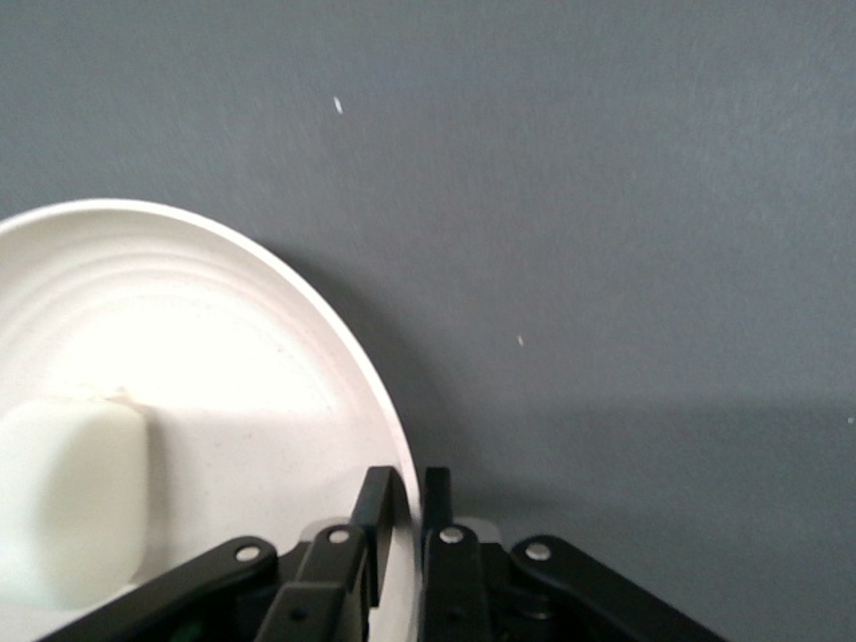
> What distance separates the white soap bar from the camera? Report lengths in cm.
16.6cm
